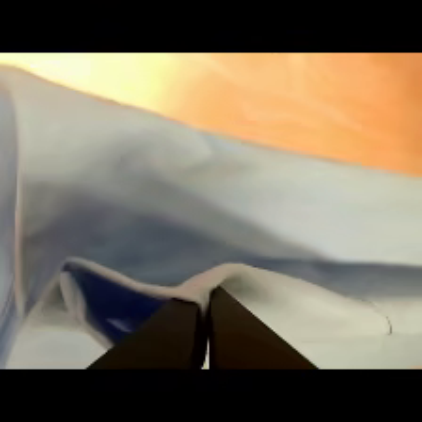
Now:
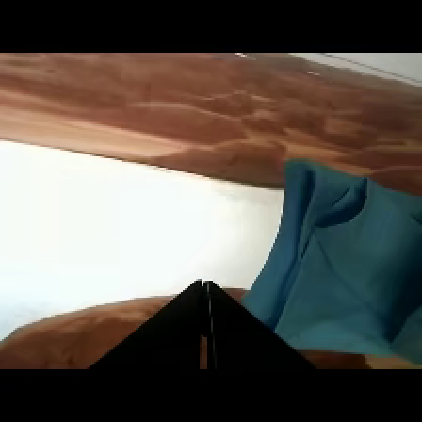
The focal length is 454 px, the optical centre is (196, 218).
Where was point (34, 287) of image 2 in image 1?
out of view
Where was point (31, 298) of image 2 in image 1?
out of view
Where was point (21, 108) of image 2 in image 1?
out of view
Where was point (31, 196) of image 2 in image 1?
out of view
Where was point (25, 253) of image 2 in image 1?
out of view
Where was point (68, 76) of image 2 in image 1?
out of view
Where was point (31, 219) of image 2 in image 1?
out of view
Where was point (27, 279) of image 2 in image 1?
out of view
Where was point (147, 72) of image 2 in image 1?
out of view
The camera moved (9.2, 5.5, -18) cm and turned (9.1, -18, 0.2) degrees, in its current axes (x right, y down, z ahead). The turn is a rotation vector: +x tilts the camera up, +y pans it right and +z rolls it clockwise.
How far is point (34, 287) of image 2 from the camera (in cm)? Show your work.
In image 1: out of view, so can't triangulate
Depth ~ 41.8 cm
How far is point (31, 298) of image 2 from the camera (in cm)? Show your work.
In image 1: out of view, so can't triangulate
Depth ~ 41.9 cm
